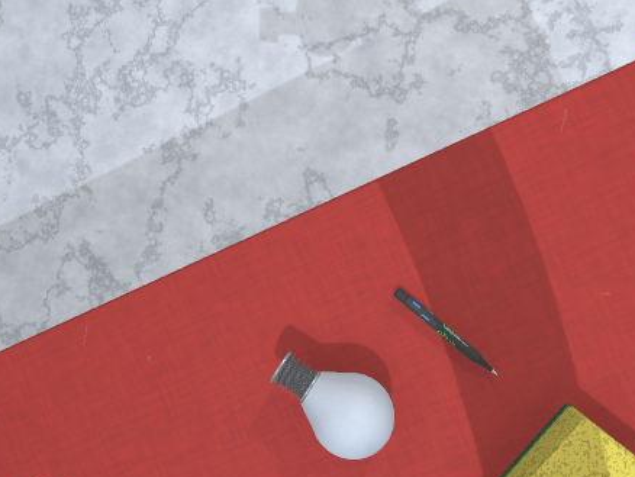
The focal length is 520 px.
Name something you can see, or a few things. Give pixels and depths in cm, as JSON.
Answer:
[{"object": "pen", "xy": [442, 329], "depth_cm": 35.4}, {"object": "bulb", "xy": [341, 408], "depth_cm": 31.8}]

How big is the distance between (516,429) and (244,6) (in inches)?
37.29

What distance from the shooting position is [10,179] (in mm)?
1101

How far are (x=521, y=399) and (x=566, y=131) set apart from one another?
0.185 m

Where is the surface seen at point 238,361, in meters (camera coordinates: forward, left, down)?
(0.381, 0.059, 0.093)

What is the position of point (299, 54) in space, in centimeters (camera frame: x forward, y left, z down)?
(102.2, 3.6, -35.6)

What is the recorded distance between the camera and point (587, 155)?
0.352 m

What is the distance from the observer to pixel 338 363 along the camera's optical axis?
37.1 centimetres

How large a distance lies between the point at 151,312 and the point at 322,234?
0.477ft

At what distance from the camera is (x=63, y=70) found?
3.575ft

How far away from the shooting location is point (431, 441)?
0.361 m

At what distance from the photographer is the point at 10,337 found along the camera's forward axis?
109.4cm

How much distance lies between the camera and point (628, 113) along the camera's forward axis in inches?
13.76

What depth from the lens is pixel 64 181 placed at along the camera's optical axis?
1084mm
